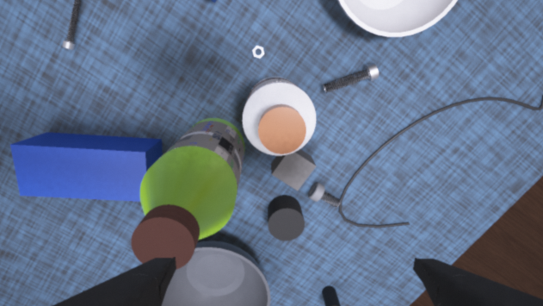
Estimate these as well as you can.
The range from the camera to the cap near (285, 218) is 29.5 centimeters.
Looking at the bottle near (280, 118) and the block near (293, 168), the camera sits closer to the bottle.
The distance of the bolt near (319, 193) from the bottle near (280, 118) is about 14.0 centimeters.
